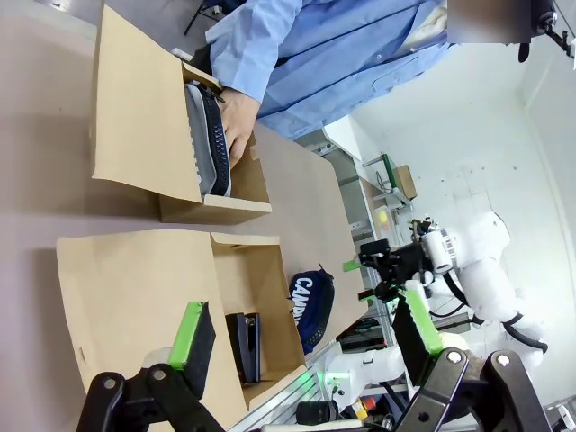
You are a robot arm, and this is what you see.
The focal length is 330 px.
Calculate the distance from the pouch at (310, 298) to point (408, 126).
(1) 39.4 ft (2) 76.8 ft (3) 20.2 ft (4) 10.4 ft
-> (4)
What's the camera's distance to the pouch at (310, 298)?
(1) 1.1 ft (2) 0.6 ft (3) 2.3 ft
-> (3)
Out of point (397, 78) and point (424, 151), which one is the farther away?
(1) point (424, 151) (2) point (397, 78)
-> (1)
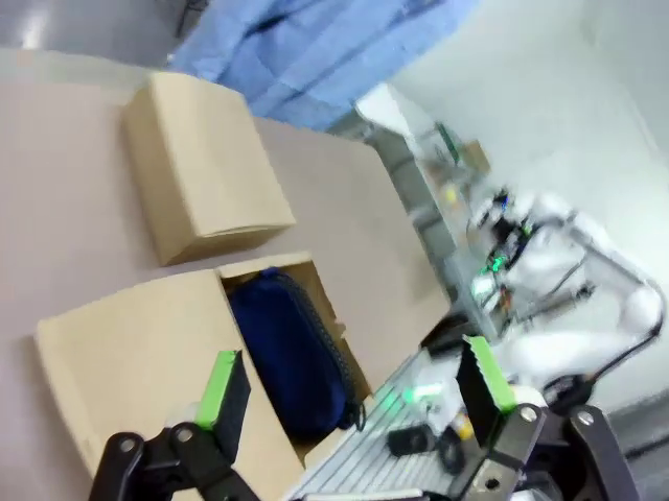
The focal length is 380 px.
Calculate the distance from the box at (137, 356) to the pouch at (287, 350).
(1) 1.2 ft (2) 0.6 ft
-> (2)
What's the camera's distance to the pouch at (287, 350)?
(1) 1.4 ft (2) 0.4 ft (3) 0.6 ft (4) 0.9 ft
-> (1)
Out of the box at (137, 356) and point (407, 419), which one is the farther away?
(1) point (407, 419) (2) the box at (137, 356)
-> (1)
